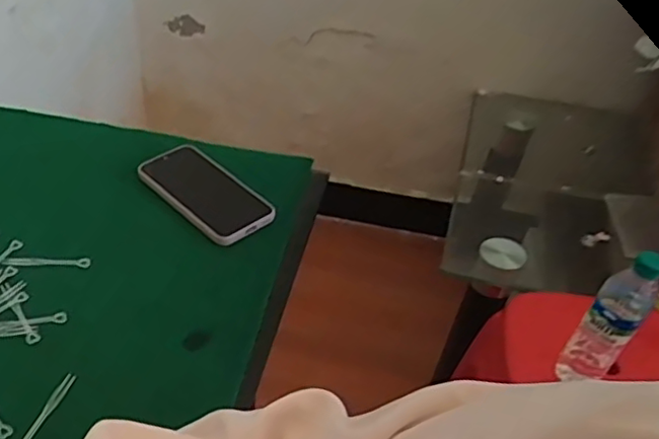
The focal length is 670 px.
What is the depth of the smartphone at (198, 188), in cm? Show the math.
Opposite edges: (160, 153), (254, 233)
True span across the line of sight ≈ 13.4 cm
Span in the image = √((254 − 160)² + (233 − 153)²) = 123 px
Depth = focal length × true span / span in the image = 670 × 13.4 / 123 = 73.0 cm
